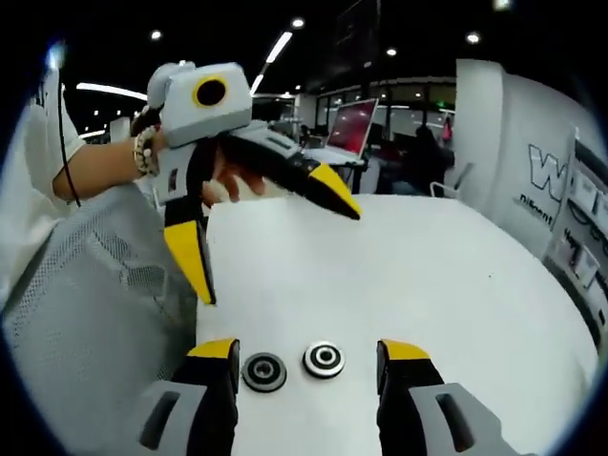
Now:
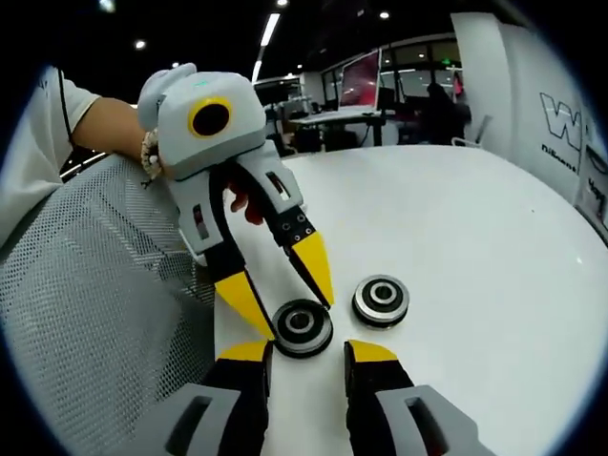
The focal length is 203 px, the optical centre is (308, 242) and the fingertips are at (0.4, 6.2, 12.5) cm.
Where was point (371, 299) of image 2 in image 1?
[316, 359]
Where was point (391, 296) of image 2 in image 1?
[332, 358]
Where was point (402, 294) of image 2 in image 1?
[341, 358]
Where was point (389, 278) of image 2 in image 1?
[333, 344]
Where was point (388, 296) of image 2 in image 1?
[330, 358]
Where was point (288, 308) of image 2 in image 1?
[256, 358]
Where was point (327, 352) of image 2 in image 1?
[282, 392]
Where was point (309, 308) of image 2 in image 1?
[271, 361]
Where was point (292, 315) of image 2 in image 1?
[258, 364]
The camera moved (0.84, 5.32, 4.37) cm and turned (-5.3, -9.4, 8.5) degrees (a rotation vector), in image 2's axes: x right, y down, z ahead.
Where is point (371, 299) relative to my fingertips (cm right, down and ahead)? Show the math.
In image 1: (316, 359)
Lens distortion: too large to triangulate
Depth by eye: about 13.5 cm
Right of the camera: about 4.5 cm
Down from the camera: about 4.0 cm
From the fingertips = (right, down, depth) - fingertips = (4.5, 4.0, 13.5) - (0.4, 6.2, 12.5) = (4.1, -2.2, 1.0) cm
Between the fingers? no
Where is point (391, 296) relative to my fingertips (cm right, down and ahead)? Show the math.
In image 1: (332, 358)
Lens distortion: too large to triangulate
Depth by eye: about 13.2 cm
Right of the camera: about 5.9 cm
Down from the camera: about 3.8 cm
From the fingertips = (right, down, depth) - fingertips = (5.9, 3.8, 13.2) - (0.4, 6.2, 12.5) = (5.5, -2.4, 0.7) cm
Between the fingers? no
